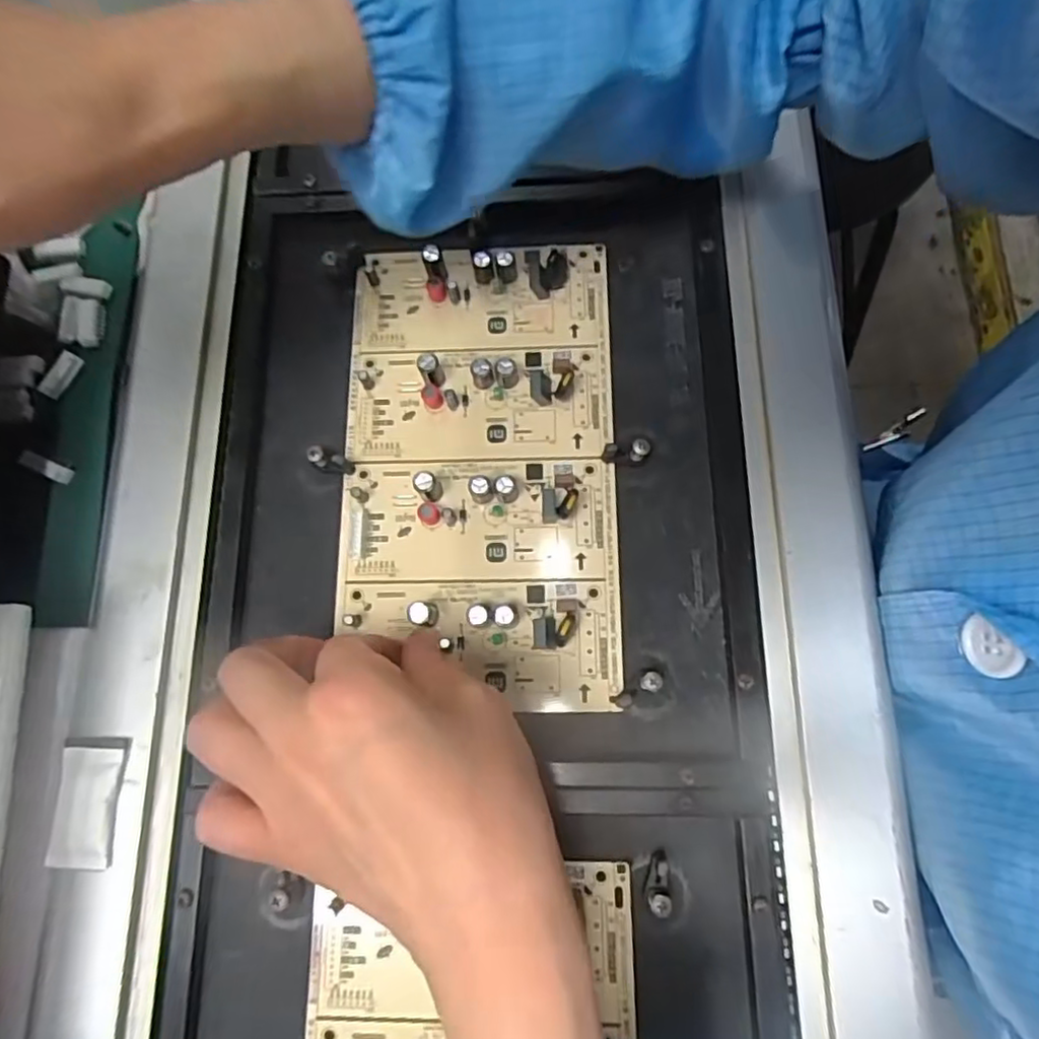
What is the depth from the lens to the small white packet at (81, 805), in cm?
26.7
